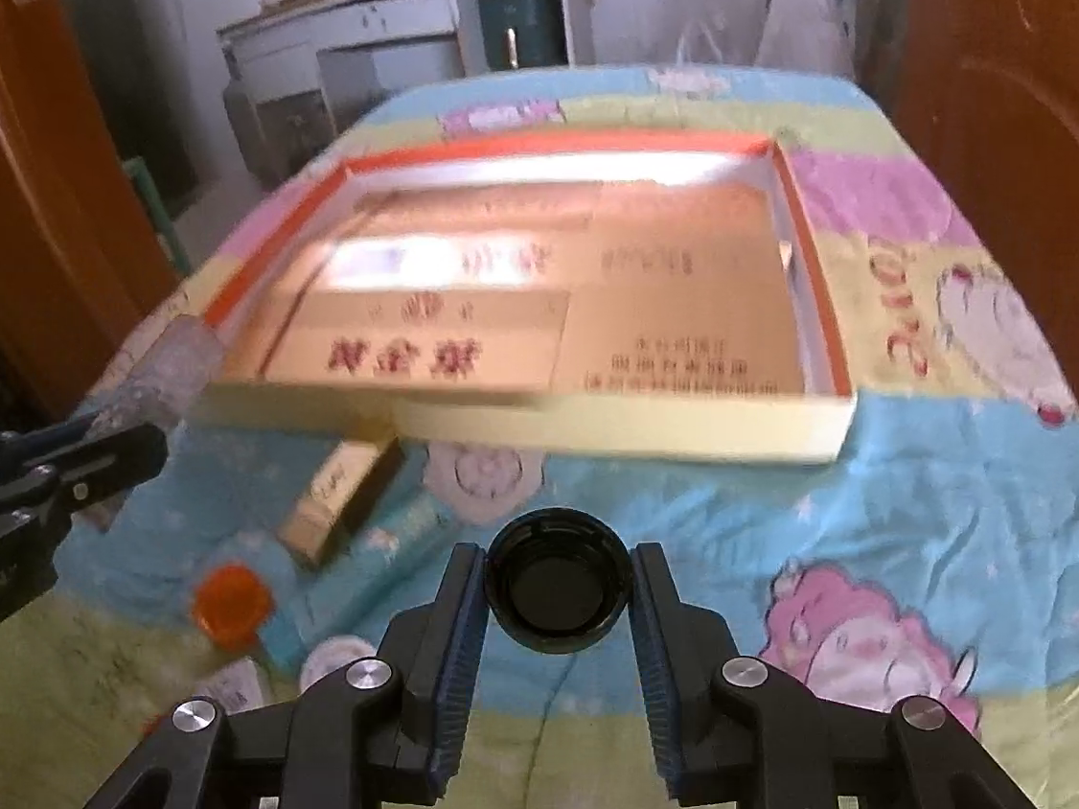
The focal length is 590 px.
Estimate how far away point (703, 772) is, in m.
0.061
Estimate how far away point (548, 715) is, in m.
0.152
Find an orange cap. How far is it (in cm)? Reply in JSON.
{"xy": [229, 605], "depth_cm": 17.8}
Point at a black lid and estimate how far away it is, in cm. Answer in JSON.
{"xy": [560, 570], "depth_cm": 12.2}
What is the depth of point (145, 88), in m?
1.910
